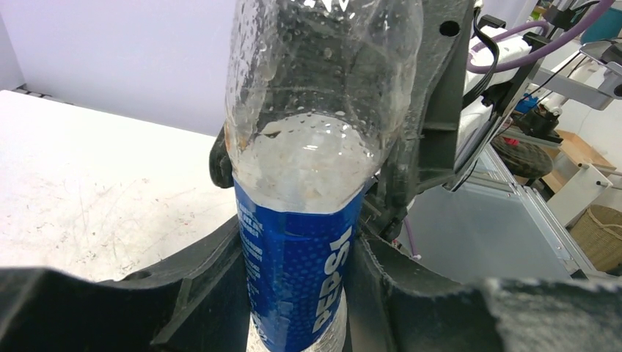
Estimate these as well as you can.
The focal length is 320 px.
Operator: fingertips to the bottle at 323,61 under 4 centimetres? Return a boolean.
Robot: false
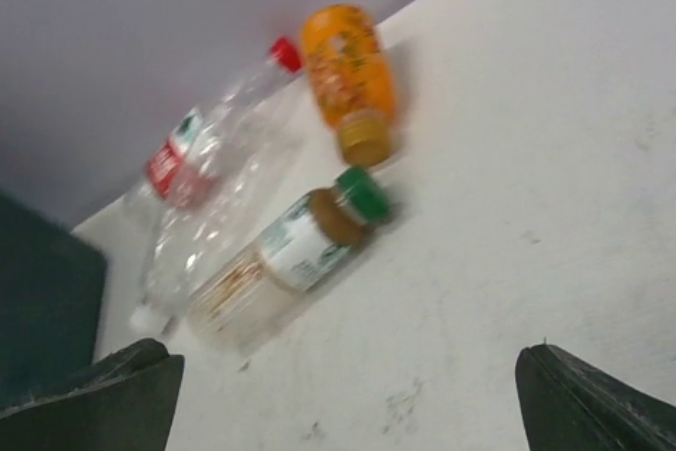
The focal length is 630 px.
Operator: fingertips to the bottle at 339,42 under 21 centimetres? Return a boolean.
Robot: false
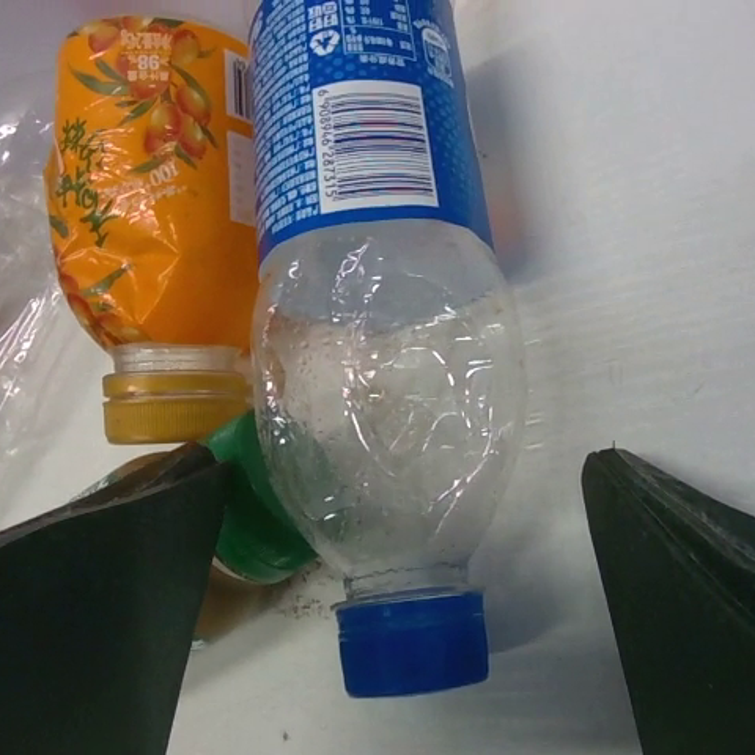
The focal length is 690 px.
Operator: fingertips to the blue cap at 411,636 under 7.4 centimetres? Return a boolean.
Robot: true
